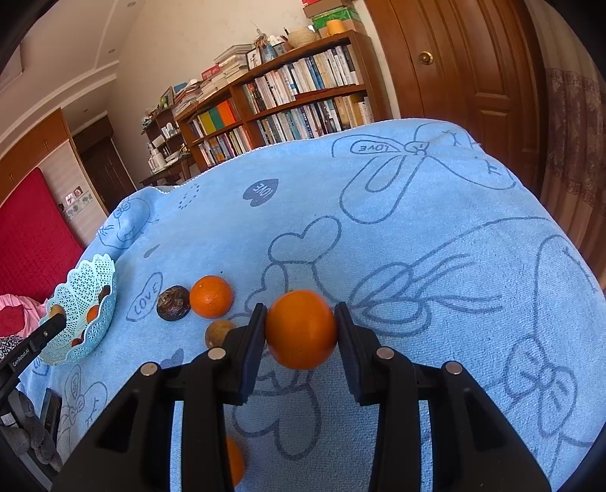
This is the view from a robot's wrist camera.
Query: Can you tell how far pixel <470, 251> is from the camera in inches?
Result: 6.0 inches
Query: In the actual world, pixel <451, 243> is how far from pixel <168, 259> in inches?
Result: 13.5 inches
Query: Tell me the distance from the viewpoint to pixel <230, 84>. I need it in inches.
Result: 43.3 inches
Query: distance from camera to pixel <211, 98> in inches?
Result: 49.4 inches
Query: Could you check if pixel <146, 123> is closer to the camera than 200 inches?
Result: yes
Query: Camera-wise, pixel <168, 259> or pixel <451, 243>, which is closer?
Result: pixel <451, 243>
